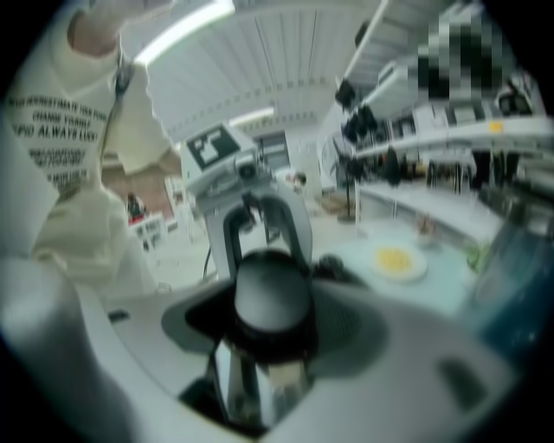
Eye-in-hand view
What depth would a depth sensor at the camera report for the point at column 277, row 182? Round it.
About 16 centimeters.
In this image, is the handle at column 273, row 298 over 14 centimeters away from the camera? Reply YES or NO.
NO.
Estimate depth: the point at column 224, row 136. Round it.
About 14 centimeters.
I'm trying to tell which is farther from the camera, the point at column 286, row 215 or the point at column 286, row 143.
The point at column 286, row 143.
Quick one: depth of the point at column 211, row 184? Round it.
About 15 centimeters.
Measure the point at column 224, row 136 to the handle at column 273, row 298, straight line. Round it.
About 18 centimeters.
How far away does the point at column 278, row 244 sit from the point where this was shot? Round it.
About 183 centimeters.
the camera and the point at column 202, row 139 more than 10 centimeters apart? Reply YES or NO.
YES.
